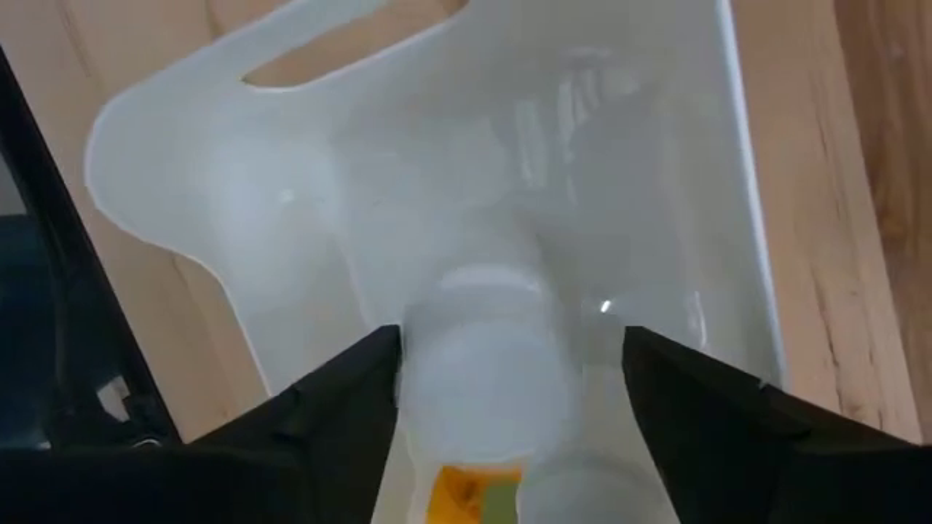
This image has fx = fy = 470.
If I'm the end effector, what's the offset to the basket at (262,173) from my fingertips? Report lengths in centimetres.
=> 9.9 cm left, 2.2 cm up and 10.0 cm forward.
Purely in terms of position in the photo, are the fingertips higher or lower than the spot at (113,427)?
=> The fingertips are higher in the photo.
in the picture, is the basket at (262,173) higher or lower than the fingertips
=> In the picture, the basket at (262,173) appears higher than the fingertips.
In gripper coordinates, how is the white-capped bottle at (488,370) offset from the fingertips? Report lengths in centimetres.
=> Shift 0.7 cm left, 0.1 cm down and 0.9 cm back.
